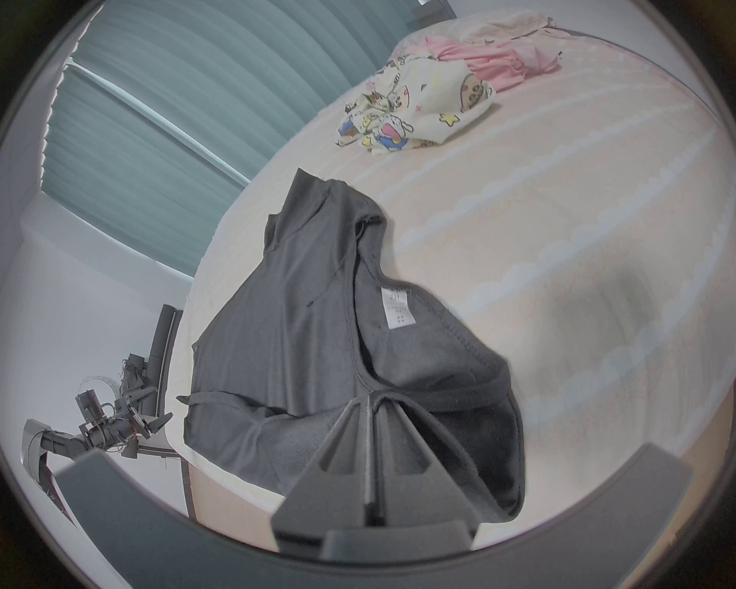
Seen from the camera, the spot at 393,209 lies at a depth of 19.7 cm.
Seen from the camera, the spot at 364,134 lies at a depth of 26.3 cm.
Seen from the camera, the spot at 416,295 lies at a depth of 14.2 cm.
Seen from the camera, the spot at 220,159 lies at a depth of 110.8 cm.
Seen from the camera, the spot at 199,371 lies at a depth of 36.3 cm.
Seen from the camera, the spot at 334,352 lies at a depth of 16.9 cm.
